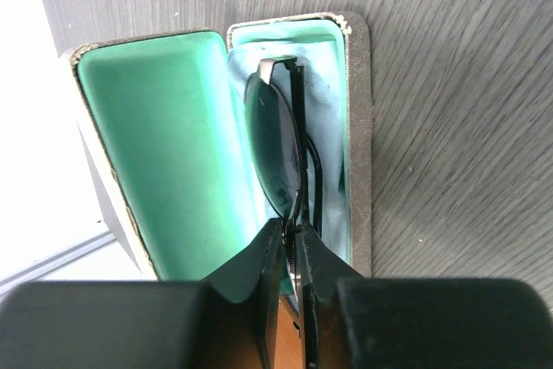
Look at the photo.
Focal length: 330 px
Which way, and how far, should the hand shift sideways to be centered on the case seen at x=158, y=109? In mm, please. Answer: left: 50
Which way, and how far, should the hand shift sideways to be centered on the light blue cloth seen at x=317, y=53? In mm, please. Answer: right: 11
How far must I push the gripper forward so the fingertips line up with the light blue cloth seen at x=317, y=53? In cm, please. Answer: 3.0
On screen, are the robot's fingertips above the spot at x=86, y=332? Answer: yes
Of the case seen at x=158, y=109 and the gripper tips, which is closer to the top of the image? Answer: the case seen at x=158, y=109
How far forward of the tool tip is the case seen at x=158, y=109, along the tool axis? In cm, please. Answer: 2.5
